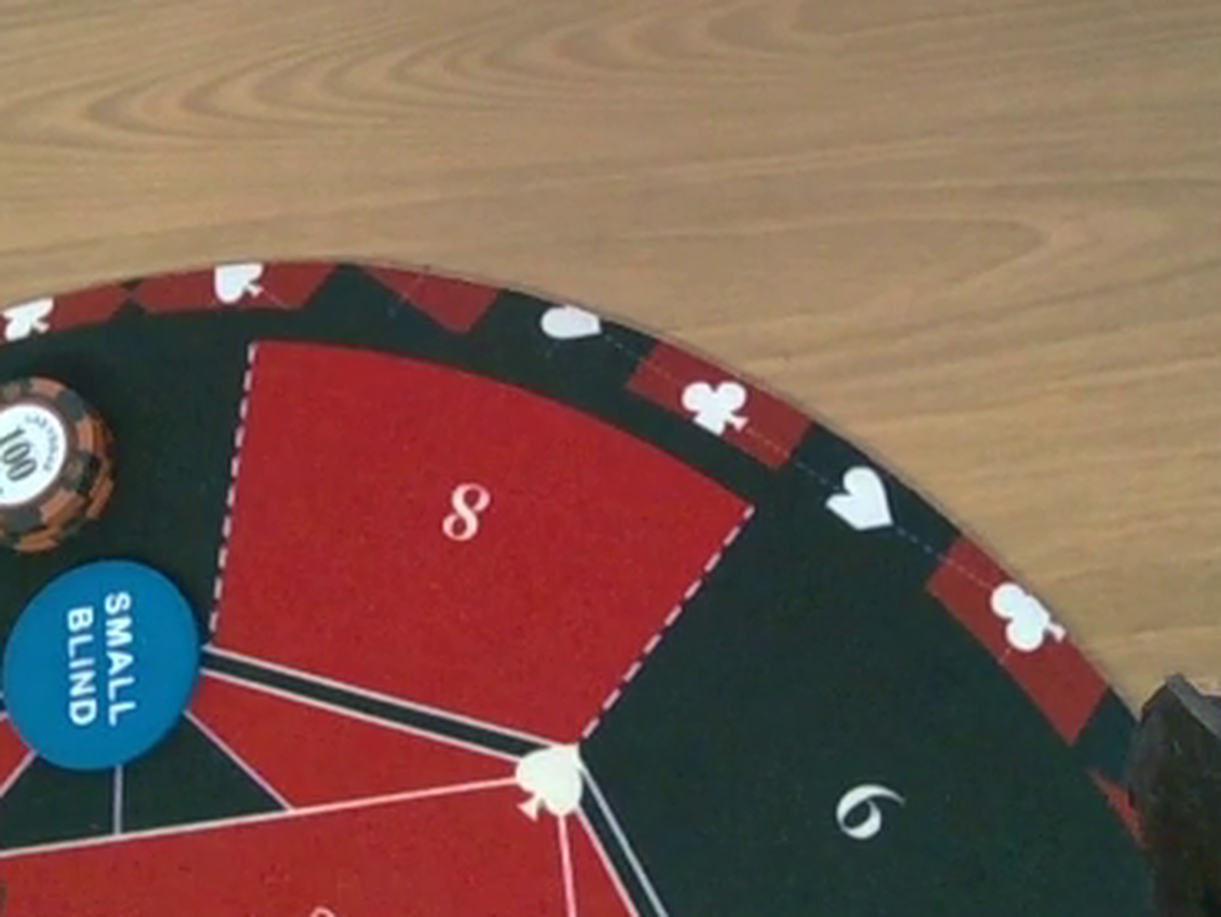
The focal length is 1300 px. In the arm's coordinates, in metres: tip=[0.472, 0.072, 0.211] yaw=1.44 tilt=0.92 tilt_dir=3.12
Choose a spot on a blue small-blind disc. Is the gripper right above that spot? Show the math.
Blue small-blind disc: at (104, 647)
Going straight down, the gripper lands at: (699, 895)
Gap right in the image ~ -0.136 m
Gap up in the image ~ 0.056 m
Image right, in the arm's axes = (cos(yaw), sin(yaw)) = (cos(1.44), sin(1.44)) = (0.130, 0.991)
Image up, in the arm's axes = (-sin(yaw), cos(yaw)) = (-0.991, 0.130)
Move = gap right * image right + gap up * image up = -0.136 * (0.130, 0.991) + 0.056 * (-0.991, 0.130) = (-0.073, -0.127) m
New position = tip + move = (0.472, 0.072) + (-0.073, -0.127) = (0.399, -0.055) m
Distance to move = sqrt((-0.073)**2 + (-0.127)**2) = 0.146 m
Lined up (within 0.02 m)? 0.146 >= 0.02, so no
